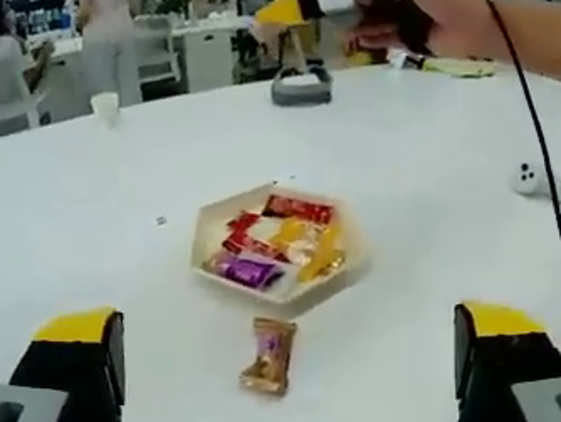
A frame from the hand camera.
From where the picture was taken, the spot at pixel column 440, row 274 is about 40.4 centimetres away.
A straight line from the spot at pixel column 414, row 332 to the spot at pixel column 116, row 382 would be 32.2 centimetres long.
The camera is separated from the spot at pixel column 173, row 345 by 33.1 centimetres.
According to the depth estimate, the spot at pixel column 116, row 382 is 8.6 centimetres from the camera.
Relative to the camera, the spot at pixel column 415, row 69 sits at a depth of 127.6 centimetres.
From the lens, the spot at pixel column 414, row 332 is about 33.9 centimetres away.
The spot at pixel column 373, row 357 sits 31.9 centimetres from the camera.
